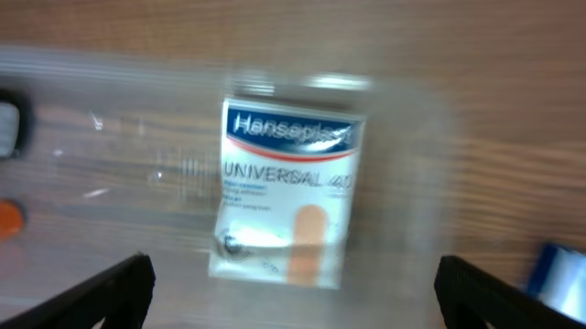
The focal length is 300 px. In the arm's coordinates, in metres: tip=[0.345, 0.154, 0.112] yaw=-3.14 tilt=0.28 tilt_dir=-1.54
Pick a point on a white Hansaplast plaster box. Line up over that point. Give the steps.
White Hansaplast plaster box: pixel (288, 201)
Where the gripper would land: (292, 204)
Gap right in the image ≈ -0.002 m
Gap up in the image ≈ 0.001 m
Image right, in the arm's axes = (cos(yaw), sin(yaw)) = (cos(-3.14), sin(-3.14)) = (-1.000, -0.002)
Image up, in the arm's axes = (-sin(yaw), cos(yaw)) = (0.002, -1.000)
Move = gap right × image right + gap up × image up = -0.002 × (-1.000, -0.002) + 0.001 × (0.002, -1.000) = (0.002, -0.001) m
Goal = tip + move = (0.345, 0.154) + (0.002, -0.001) = (0.347, 0.153) m
Distance to move = √(0.002² + (-0.001)²) = 0.002 m
Already lined up (within 0.02 m)? 0.002 < 0.02, so yes
